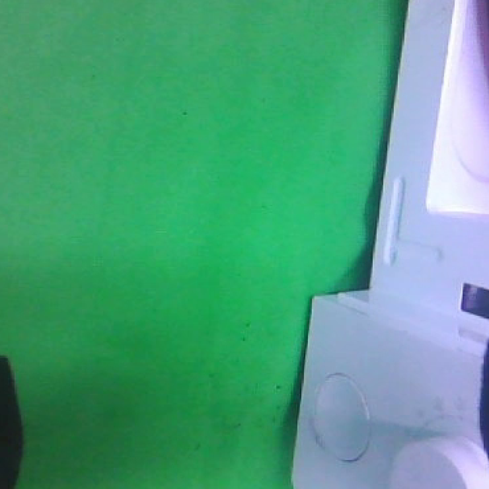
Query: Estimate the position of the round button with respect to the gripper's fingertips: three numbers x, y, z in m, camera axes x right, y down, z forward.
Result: (0.042, 0.051, 0.162)
